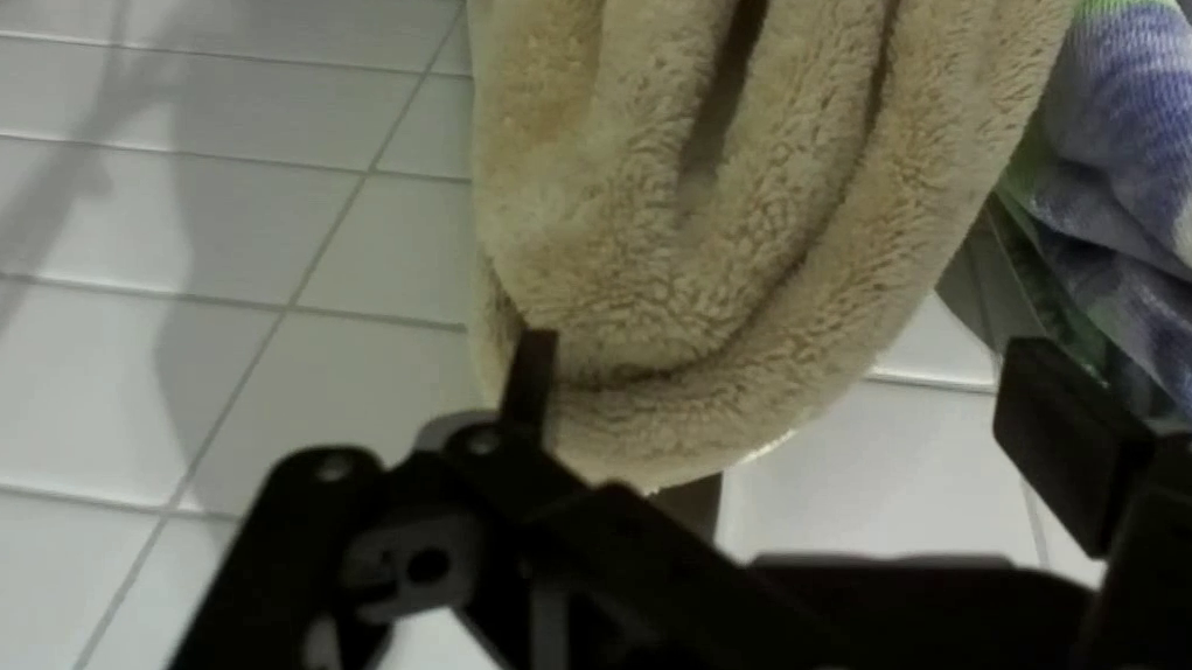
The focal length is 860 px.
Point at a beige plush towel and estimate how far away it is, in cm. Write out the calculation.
Location: (747, 130)
Edges: (474, 174), (997, 174)
Size in the image = 997 - 474 = 523 px
Actual size: about 11.9 cm
Depth = focal length * actual size / size in the image = 860 * 11.9 / 523 = 19.6 cm
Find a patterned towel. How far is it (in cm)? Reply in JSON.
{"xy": [1189, 182], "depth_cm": 19.5}
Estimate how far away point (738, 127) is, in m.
0.18
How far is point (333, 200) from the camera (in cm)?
31.9
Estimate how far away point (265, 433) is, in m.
0.25
